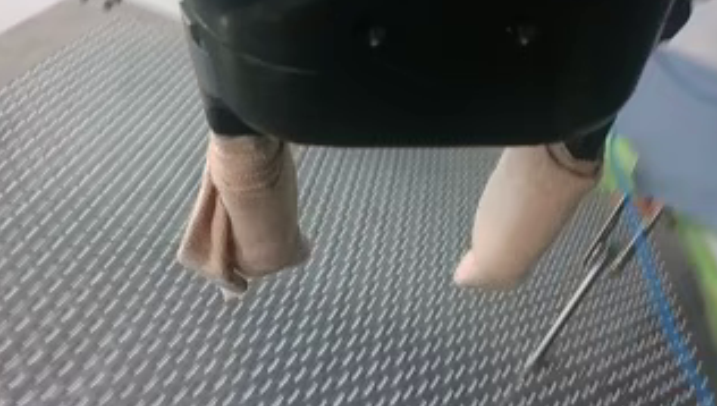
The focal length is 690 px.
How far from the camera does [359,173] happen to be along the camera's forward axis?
73.1 centimetres

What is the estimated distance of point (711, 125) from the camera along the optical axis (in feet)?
4.02

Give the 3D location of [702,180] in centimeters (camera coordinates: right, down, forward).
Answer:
(51.1, -3.4, 103.6)

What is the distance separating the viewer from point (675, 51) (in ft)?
4.84

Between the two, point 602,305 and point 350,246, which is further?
point 602,305

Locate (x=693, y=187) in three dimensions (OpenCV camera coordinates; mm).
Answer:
(483, -23, 1006)

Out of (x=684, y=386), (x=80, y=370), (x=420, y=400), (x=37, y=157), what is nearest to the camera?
(x=80, y=370)

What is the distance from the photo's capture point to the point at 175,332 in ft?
1.55

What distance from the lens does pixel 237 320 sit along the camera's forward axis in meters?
0.50

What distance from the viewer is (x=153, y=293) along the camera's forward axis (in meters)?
0.49

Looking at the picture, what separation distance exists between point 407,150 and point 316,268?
0.27 metres

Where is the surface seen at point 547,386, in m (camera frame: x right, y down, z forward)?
(0.153, 0.149, 0.559)

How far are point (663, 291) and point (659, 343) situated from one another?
102 millimetres

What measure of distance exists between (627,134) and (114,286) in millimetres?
828

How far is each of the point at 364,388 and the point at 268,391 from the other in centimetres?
7.1

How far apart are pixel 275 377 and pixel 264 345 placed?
1.11 inches

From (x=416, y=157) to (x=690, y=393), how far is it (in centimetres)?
36.8

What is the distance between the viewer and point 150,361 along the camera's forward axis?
1.464 ft

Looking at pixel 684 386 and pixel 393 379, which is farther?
pixel 684 386

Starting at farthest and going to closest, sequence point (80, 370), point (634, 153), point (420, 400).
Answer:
1. point (634, 153)
2. point (420, 400)
3. point (80, 370)

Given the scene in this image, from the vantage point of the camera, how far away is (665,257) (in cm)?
81.0

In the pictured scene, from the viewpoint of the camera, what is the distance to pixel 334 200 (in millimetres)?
674

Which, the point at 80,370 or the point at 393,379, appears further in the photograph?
the point at 393,379
